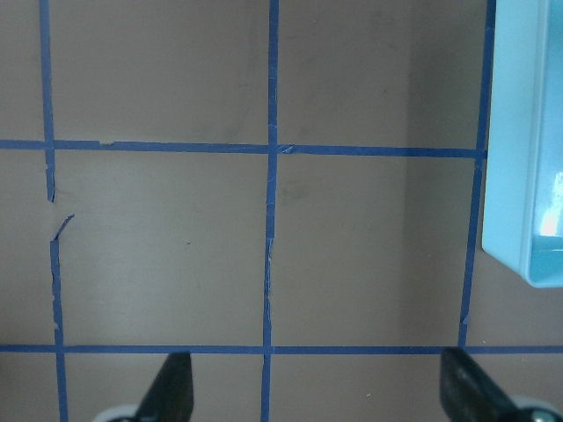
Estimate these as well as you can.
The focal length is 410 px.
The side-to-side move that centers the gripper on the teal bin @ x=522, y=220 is 22 centimetres to the right.
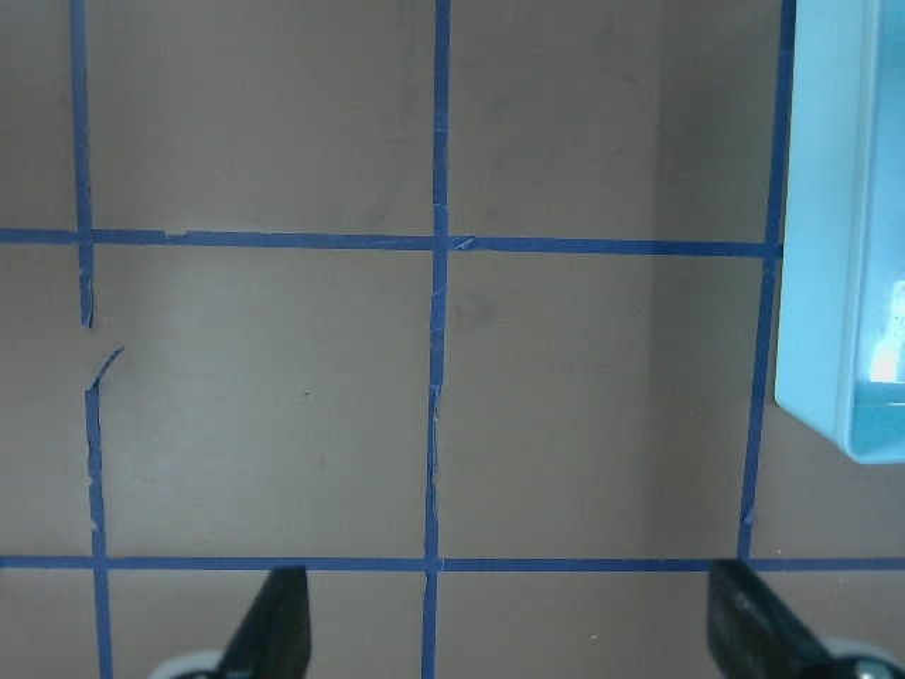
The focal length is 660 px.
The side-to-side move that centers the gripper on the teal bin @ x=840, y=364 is 22 centimetres to the right.
